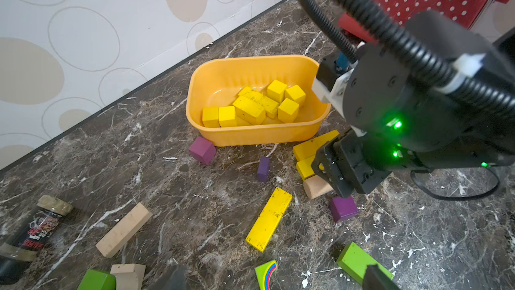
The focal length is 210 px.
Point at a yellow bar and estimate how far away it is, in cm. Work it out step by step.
Pixel: (267, 222)
Edge pixels: (253, 246), (284, 191)
Apparent size = √((284 − 253)² + (246 − 191)²) = 63 px
Real size ≈ 8.9 cm
Distance from the camera = focal length × real size ÷ apparent size = 210 × 8.9 ÷ 63 = 29.7 cm
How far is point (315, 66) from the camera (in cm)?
40.0
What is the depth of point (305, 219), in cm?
32.6
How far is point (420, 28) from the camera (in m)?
0.111
